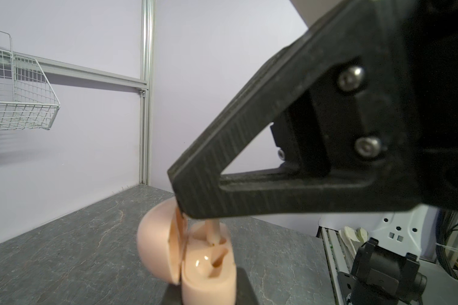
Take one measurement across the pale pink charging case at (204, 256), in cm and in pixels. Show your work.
Real size ≈ 2.7 cm
Edge pixels: (169, 283), (230, 238)
Size in the image = √((230 − 169)² + (283 − 238)²) = 76 px
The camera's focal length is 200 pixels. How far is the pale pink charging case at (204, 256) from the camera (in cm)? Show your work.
Depth = focal length × real size ÷ size in the image = 200 × 2.7 ÷ 76 = 7.1 cm
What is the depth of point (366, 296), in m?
0.361
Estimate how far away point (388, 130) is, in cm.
6.1
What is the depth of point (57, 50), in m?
0.527
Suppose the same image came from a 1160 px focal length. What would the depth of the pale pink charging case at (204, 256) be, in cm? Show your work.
Depth = focal length × real size ÷ size in the image = 1160 × 2.7 ÷ 76 = 41.2 cm
